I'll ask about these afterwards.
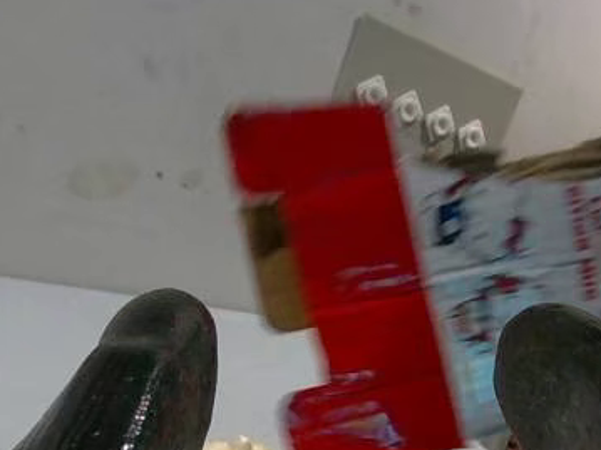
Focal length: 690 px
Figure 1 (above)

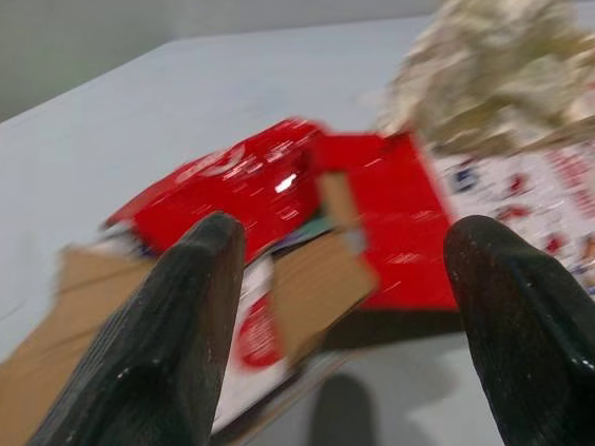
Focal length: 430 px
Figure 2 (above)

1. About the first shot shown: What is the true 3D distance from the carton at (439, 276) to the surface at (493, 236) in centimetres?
2.6
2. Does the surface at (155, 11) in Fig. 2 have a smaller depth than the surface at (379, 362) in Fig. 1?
no
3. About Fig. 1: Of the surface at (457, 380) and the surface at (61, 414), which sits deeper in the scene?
surface at (457, 380)
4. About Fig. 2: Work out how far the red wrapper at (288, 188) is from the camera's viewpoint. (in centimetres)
22.0
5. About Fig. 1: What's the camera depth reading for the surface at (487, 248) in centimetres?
22.9
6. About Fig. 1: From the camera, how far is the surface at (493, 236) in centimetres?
23.1
